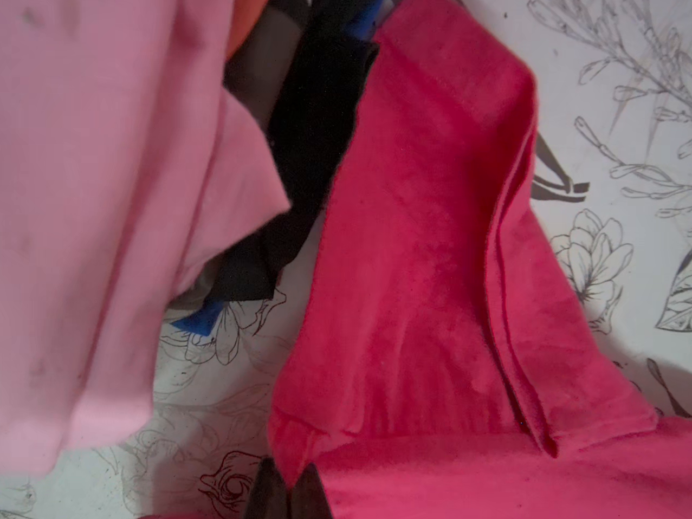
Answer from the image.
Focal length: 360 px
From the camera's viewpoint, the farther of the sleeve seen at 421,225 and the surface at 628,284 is the surface at 628,284.
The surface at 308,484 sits 7.9 cm from the camera.
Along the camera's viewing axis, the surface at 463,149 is 17.7 cm out.
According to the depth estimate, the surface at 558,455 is 19.3 cm from the camera.
